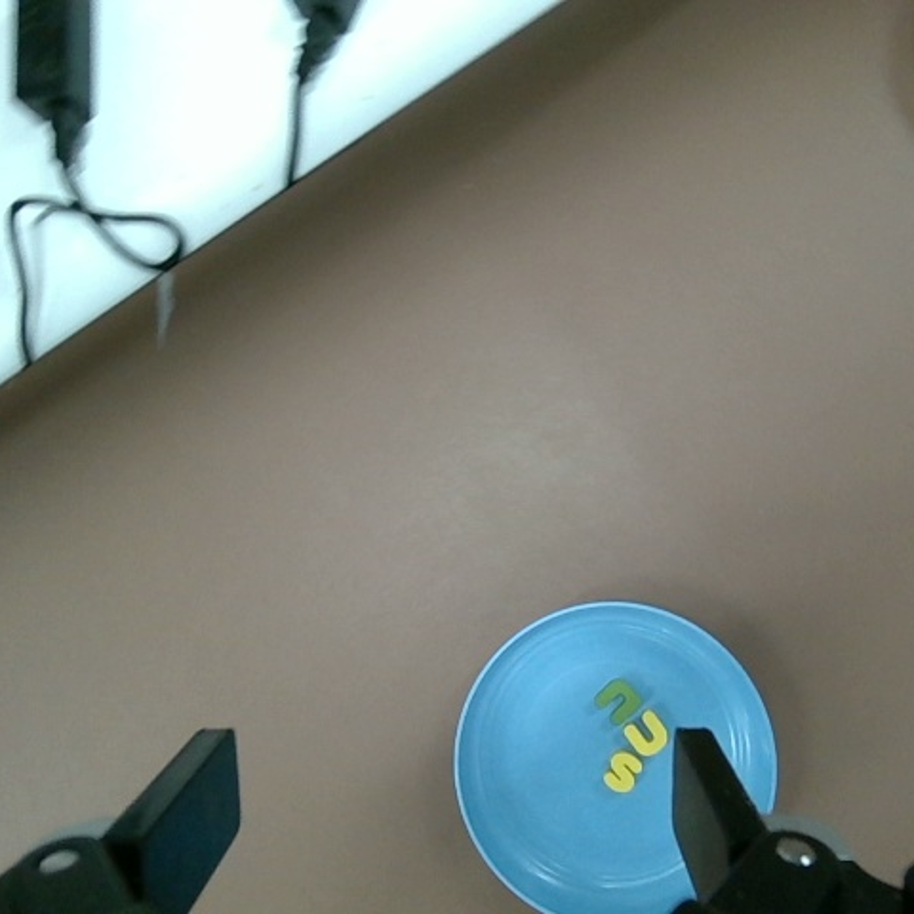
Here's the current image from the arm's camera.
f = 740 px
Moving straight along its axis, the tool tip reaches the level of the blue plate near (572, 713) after 303 millimetres.
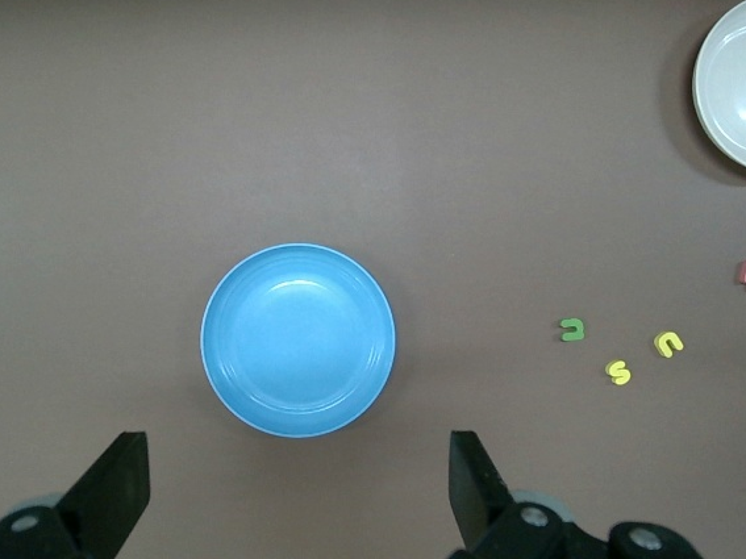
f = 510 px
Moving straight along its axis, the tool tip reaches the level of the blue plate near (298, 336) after 370 millimetres.
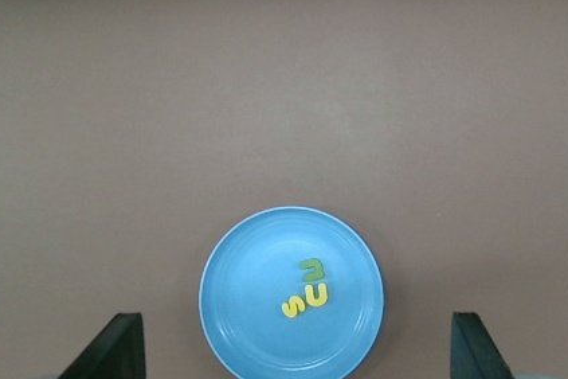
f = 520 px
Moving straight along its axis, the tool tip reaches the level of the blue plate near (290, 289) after 401 millimetres.
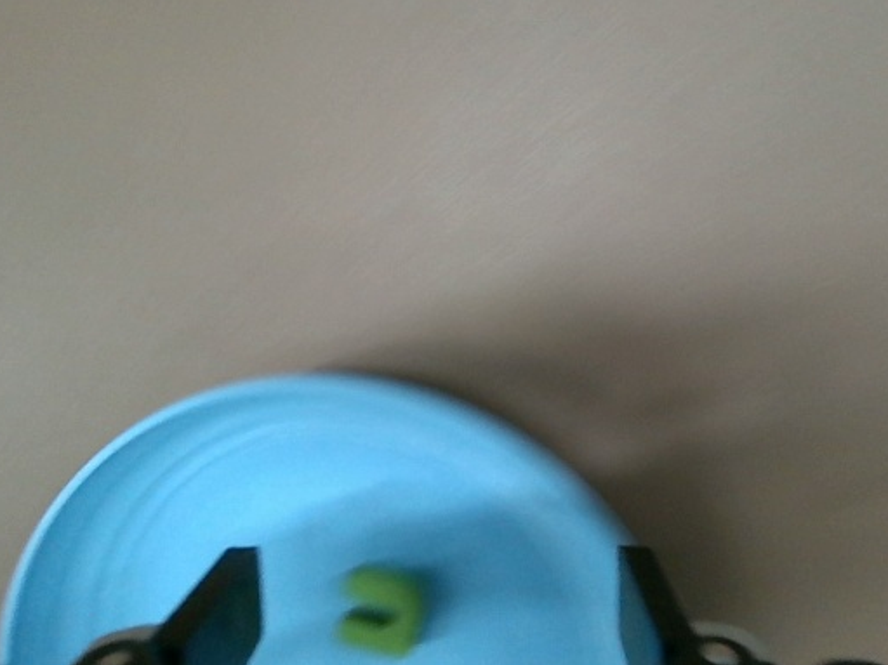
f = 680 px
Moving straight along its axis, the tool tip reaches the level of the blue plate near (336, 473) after 35 millimetres.
